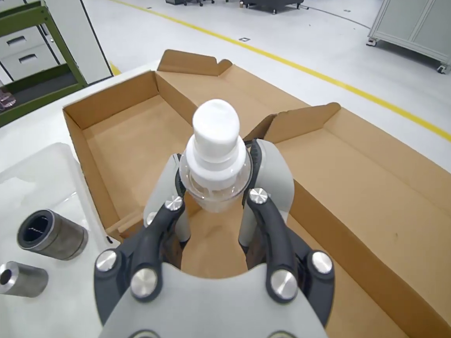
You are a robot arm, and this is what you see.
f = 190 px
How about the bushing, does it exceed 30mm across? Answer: yes
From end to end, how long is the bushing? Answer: 83mm
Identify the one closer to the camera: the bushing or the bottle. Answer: the bottle
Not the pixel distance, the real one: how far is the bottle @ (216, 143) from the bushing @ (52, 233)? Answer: 269mm
